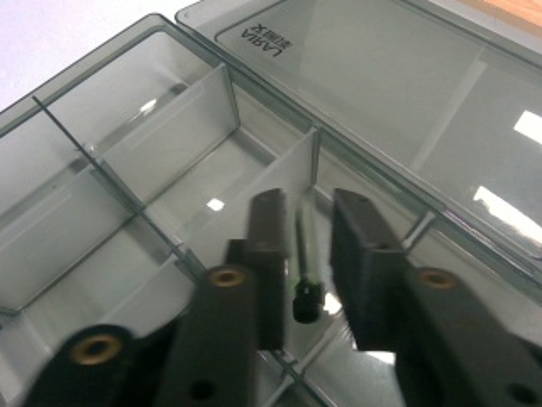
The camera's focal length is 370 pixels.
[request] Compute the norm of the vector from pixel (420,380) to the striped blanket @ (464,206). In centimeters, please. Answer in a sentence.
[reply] I can't find the striped blanket in this picture.
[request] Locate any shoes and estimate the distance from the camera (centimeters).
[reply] I don't see the shoes anywhere in the frame.
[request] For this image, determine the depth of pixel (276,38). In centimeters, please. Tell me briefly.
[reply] Depth: 20.7 cm.
